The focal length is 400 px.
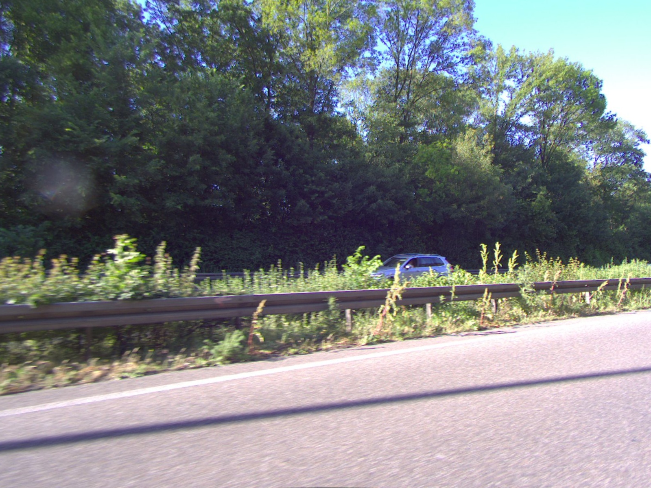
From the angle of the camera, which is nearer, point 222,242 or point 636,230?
point 222,242

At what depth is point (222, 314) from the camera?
567cm

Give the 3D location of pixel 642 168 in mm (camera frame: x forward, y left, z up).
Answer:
(76867, -61295, 13947)

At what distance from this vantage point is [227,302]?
5.74 m

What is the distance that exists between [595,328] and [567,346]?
70.8 inches

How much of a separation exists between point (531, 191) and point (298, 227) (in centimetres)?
2675

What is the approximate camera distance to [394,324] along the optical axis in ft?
23.6

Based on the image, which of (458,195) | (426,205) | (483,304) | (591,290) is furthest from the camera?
(426,205)

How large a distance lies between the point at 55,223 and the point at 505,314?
19.4 meters

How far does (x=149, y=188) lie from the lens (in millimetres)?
22721

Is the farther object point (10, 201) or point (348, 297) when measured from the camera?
point (10, 201)

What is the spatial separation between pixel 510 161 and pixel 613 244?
1907 centimetres

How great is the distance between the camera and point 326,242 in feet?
86.2

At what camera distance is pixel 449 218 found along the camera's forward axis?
31215mm

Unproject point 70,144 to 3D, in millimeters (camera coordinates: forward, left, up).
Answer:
(18141, 11429, 4296)

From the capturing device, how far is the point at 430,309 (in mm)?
7933

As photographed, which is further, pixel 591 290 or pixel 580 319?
pixel 591 290

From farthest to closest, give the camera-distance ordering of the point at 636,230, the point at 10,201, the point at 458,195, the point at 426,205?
the point at 636,230
the point at 426,205
the point at 458,195
the point at 10,201

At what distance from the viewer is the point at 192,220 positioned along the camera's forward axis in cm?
2280

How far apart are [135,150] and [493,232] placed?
30.2m

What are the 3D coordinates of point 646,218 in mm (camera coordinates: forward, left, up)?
(57698, -46712, 3508)

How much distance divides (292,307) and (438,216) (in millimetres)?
25482

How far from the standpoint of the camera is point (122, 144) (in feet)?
64.5
